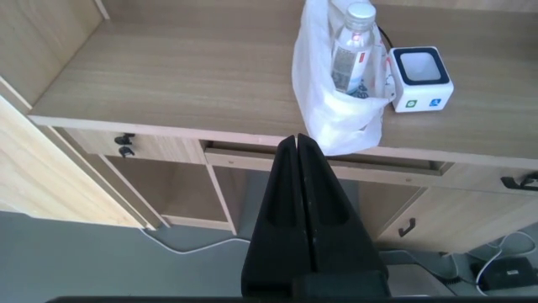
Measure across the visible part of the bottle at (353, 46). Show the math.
Real span: about 5.6 cm
Edges: (334, 40), (370, 52)
Span in pixels = sqrt((370 - 334)^2 + (52 - 40)^2) = 38 px
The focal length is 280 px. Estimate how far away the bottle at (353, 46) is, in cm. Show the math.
Distance = focal length * real span / span in pixels = 280 * 5.6 / 38 = 41.3 cm
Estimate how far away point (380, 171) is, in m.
0.56
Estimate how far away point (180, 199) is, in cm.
101.0
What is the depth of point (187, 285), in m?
0.98
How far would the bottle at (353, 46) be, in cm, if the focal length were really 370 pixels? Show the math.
Distance = focal length * real span / span in pixels = 370 * 5.6 / 38 = 54.5 cm
